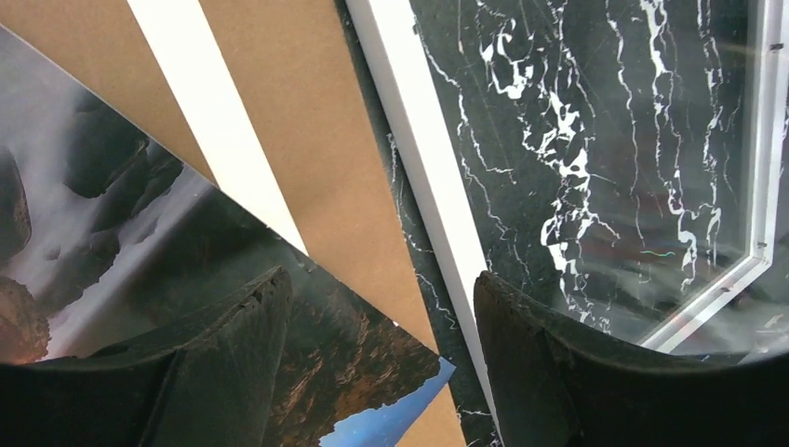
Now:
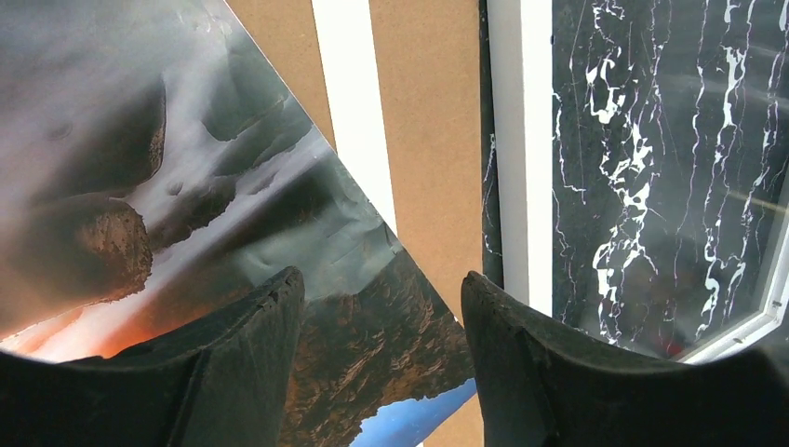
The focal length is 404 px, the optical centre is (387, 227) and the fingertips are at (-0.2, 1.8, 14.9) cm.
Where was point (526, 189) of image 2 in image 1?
[429, 185]
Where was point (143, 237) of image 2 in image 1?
[32, 304]
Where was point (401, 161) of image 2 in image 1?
[292, 180]
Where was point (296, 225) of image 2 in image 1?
[194, 264]
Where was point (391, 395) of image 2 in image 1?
[345, 409]
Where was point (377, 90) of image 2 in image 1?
[245, 117]
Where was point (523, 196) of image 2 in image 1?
[429, 190]
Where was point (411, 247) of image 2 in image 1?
[326, 262]
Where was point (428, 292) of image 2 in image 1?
[357, 303]
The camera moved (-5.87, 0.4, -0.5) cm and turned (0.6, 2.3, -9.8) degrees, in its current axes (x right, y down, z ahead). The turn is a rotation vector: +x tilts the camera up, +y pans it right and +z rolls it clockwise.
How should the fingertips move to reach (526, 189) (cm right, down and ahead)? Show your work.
In image 1: (429, 185)
Lens distortion: small
Without the rotation = (429, 185) rotated by (-0.6, -2.3, 9.8) degrees = (419, 196)
Shift in x = 419 - 526 = -107 px
Pixels from centre = 419 - 387 = 32 px
Depth = (focal length × move right - pixels from centre × move ahead) / shift = (404 × (-5.87) - 32 × (-0.5)) / (-107) = (-2371.48 - (-16)) / (-107) = -2355.48 / (-107) = 22.0 cm
Right of the camera = (x - centre x) × depth / focal length = (526 - 387) × 22.0 / 404 = 7.6 cm
Down from the camera = (y - centre y) × depth / focal length = (189 - 227) × 22.0 / 404 = -2.1 cm
Offset = (right, down, depth) - fingertips = (7.6, -2.1, 22.0) - (-0.2, 1.8, 14.9) = (7.8, -3.9, 7.1) cm
Is that point where the fingertips would close? no
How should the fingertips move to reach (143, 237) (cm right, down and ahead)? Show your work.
In image 1: (32, 304)
Lens distortion: small
Without the rotation = (32, 304) rotated by (-0.6, -2.3, 9.8) degrees = (-7, 246)
Shift in x = -7 - 143 = -150 px
Pixels from centre = -7 - 387 = -394 px
Depth = (focal length × move right - pixels from centre × move ahead) / shift = (404 × (-5.87) - (-394) × (-0.5)) / (-150) = (-2371.48 - 197) / (-150) = -2568.48 / (-150) = 17.1 cm
Right of the camera = (x - centre x) × depth / focal length = (143 - 387) × 17.1 / 404 = -10.3 cm
Down from the camera = (y - centre y) × depth / focal length = (237 - 227) × 17.1 / 404 = 0.4 cm
Offset = (right, down, depth) - fingertips = (-10.3, 0.4, 17.1) - (-0.2, 1.8, 14.9) = (-10.1, -1.4, 2.2) cm
Is that point where the fingertips would close? no
